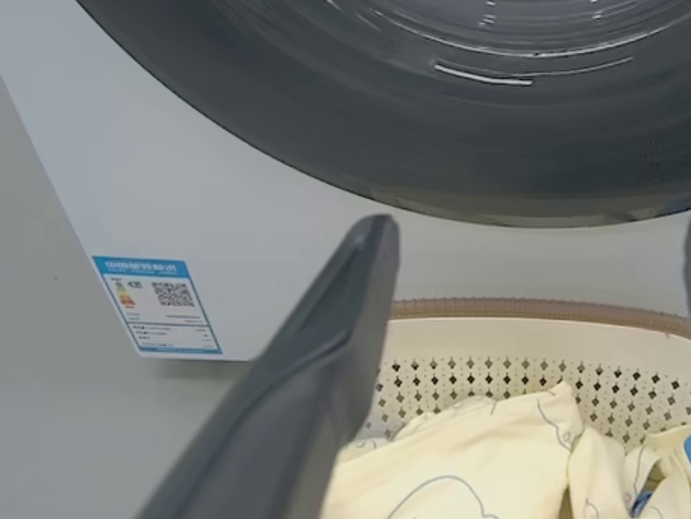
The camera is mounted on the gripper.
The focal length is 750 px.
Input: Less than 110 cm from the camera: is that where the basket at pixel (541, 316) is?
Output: yes
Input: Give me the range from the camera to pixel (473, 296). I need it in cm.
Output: about 51.4 cm
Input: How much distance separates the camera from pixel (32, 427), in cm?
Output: about 65.3 cm
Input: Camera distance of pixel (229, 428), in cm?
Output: about 8.1 cm
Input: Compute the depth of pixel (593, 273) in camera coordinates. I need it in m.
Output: about 0.478 m
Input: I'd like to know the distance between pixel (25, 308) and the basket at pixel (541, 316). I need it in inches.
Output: about 18.7 in
